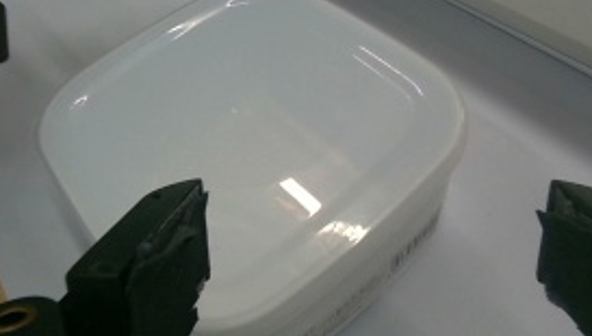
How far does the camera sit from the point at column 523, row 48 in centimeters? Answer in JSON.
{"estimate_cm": 23.1}
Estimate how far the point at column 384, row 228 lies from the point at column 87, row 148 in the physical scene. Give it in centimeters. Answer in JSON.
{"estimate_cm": 9.7}
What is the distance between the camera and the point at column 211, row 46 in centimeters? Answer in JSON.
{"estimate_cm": 16.6}
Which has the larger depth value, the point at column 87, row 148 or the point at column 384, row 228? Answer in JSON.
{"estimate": "point at column 87, row 148"}
